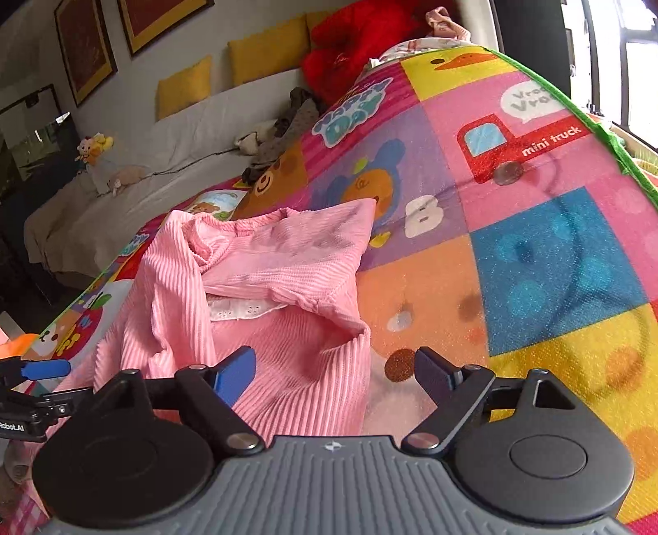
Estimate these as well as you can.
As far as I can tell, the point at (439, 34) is 21.3 inches from the camera.
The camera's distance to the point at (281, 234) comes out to 11.9 inches.
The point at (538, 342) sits 5.0 inches from the camera.
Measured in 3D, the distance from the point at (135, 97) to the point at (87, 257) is 42.5 inches.
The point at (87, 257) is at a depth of 40.4 inches.
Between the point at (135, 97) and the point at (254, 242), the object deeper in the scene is the point at (135, 97).
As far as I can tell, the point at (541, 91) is 8.0 inches from the camera.
